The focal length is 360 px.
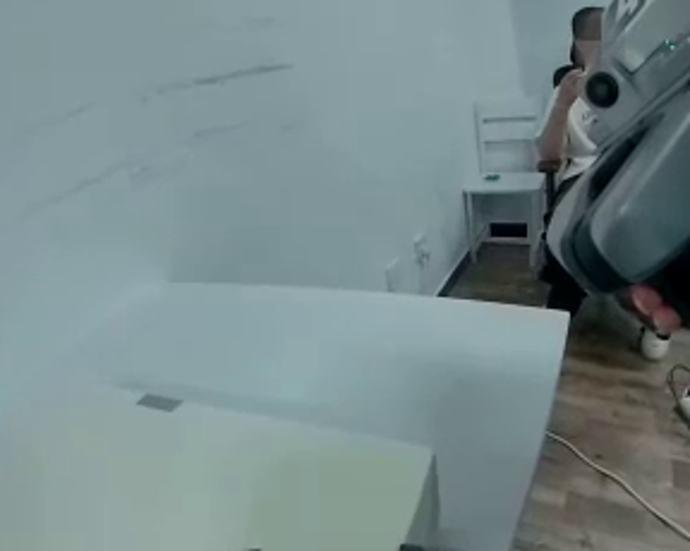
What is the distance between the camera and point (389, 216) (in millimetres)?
1271

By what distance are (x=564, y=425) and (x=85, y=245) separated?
1.31 meters

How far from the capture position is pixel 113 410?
7.54 inches

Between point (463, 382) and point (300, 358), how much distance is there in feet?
0.46

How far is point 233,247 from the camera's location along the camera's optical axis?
0.72 metres

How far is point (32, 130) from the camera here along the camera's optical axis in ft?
1.36

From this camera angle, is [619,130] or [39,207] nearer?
[619,130]

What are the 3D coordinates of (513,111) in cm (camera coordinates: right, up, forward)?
(92.2, 94.2, 194.9)

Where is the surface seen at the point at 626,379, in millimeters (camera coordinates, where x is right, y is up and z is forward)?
(1017, -313, 1088)

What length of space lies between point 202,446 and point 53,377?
0.40m

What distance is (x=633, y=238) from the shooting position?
0.09 metres

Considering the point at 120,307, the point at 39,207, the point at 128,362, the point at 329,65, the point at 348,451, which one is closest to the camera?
the point at 348,451

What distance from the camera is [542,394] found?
0.22 metres

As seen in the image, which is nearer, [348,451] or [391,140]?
[348,451]

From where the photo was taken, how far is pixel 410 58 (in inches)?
53.56

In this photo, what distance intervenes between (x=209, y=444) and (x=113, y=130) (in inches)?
22.39

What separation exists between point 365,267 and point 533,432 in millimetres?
974

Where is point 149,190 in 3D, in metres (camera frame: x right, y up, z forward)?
(-0.321, 0.155, 0.575)

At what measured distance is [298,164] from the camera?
88.4 centimetres

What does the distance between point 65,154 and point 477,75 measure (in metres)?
2.08

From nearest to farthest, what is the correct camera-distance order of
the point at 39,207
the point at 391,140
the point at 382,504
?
the point at 382,504, the point at 39,207, the point at 391,140

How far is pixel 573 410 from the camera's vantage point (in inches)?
40.50

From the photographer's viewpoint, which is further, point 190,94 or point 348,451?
point 190,94
